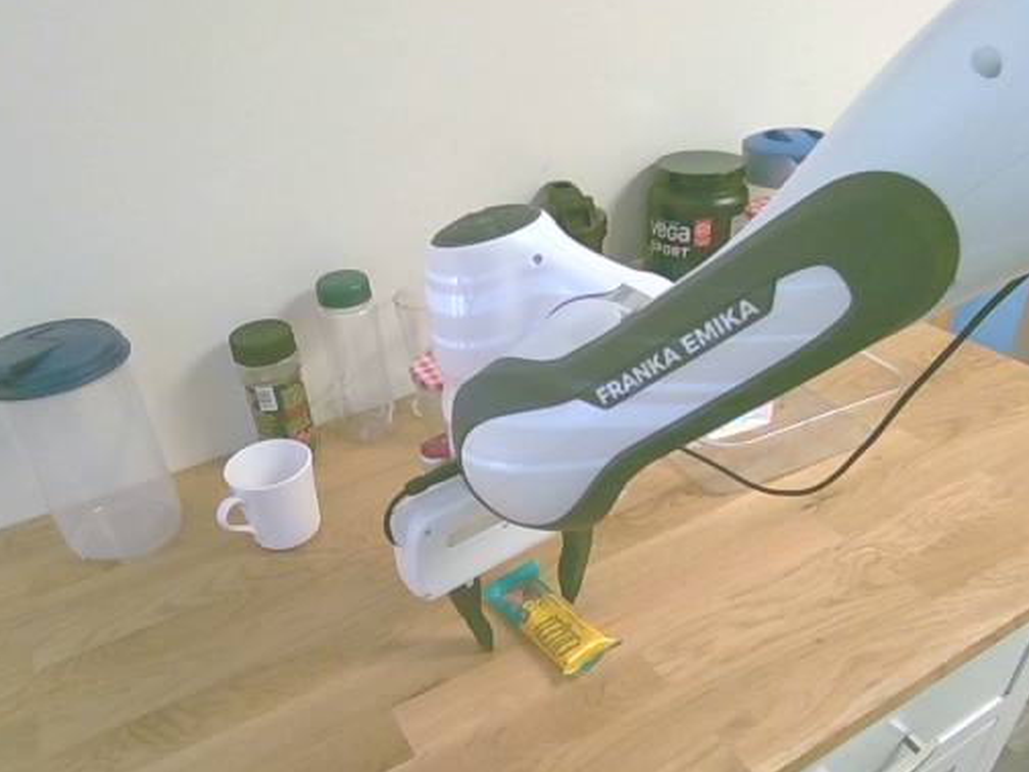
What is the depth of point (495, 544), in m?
0.594
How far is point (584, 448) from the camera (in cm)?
37.6
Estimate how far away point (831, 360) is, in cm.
31.1
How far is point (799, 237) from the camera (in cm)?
29.3
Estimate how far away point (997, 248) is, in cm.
28.6
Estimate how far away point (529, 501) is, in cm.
40.2
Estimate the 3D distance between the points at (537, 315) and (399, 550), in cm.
20.2
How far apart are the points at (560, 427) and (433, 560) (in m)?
0.221
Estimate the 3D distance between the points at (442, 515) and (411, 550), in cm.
3.3
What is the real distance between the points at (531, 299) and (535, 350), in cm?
6.7
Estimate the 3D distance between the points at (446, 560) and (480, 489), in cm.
16.8
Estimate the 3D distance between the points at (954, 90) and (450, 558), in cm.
40.4
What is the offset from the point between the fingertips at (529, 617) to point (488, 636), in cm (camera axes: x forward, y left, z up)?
-3.7, 3.4, -0.9
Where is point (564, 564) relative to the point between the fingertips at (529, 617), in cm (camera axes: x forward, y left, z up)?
-0.9, -2.9, 4.7
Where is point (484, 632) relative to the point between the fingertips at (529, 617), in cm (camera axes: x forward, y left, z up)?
-4.3, 3.8, -0.4
